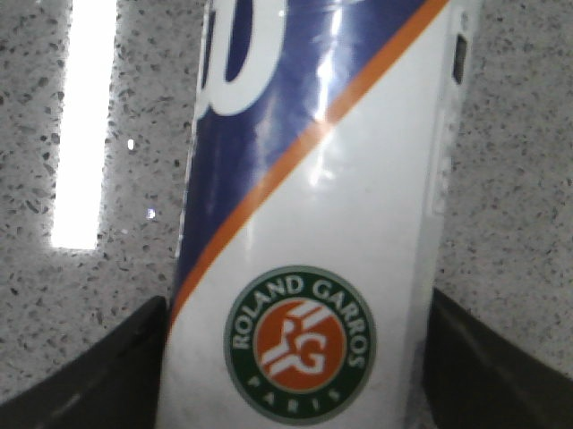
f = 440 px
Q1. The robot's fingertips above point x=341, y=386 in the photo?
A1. Yes.

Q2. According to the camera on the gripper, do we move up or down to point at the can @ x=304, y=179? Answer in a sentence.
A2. For the jaws to point directly at the can, the camera frame direction is up.

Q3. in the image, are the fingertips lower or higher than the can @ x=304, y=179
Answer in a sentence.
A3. The fingertips are lower in the image.

